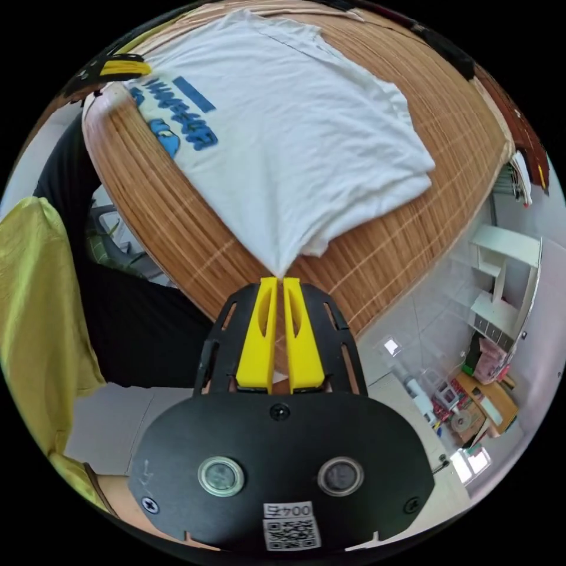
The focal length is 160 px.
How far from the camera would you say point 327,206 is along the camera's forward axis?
263 mm

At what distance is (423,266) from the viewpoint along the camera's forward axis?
1.131ft

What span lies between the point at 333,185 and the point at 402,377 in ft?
8.939

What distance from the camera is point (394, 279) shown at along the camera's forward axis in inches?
13.61

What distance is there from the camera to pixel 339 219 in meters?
0.272

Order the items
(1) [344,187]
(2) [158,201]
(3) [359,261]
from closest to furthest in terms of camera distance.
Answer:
(2) [158,201] → (1) [344,187] → (3) [359,261]

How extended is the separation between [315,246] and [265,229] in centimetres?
9.2

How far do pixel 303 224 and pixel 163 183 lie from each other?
251 mm

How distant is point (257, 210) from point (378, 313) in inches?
14.00

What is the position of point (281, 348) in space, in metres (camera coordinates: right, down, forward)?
(-0.005, 0.116, 0.302)

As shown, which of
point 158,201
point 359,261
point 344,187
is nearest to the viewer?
point 158,201

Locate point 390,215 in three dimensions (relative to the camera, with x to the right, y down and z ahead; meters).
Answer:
(0.232, -0.157, 0.296)

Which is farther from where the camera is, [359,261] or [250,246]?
[359,261]

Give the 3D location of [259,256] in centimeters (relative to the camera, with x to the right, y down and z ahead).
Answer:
(-3.9, -5.0, 25.5)

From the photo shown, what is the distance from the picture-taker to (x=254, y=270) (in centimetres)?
26.5

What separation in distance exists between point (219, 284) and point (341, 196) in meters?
0.264

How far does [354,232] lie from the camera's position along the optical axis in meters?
0.300

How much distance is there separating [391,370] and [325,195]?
91.12 inches

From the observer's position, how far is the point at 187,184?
208 mm

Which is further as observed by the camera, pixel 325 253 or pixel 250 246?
pixel 325 253

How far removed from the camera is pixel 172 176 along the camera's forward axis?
0.196m

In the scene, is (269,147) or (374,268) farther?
(374,268)

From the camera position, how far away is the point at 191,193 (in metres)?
0.214
